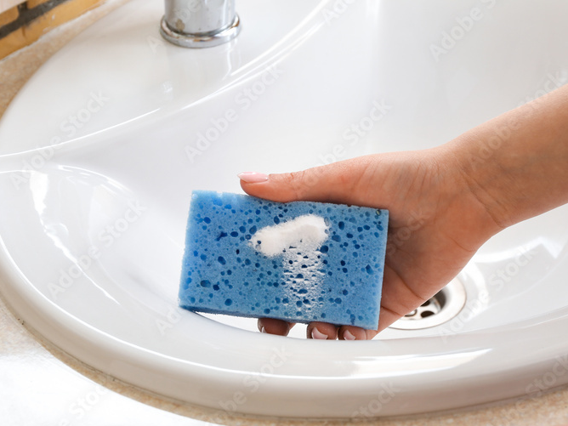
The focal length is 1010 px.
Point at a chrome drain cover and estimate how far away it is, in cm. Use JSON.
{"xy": [435, 309], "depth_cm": 64.1}
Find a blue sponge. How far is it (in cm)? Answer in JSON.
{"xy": [283, 259], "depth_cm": 50.7}
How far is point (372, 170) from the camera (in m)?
0.550
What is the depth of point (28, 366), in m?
0.445
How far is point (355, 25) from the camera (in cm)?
66.5
